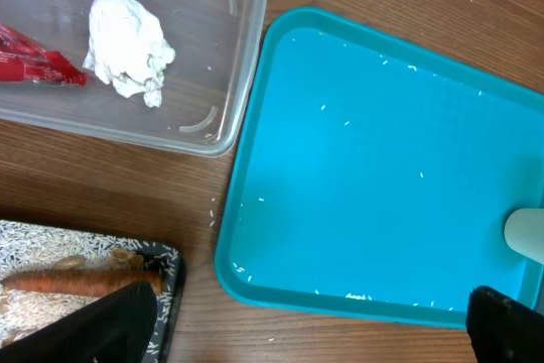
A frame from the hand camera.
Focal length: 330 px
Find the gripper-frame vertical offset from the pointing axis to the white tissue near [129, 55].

It's 4.9 cm up in the gripper's frame.

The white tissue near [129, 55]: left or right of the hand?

Hmm, left.

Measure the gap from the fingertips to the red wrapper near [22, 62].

About 29.7 cm from the red wrapper near [22, 62].

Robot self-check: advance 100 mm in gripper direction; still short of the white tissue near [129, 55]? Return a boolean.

True

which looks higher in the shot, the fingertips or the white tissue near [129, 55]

In the shot, the white tissue near [129, 55] appears higher than the fingertips.

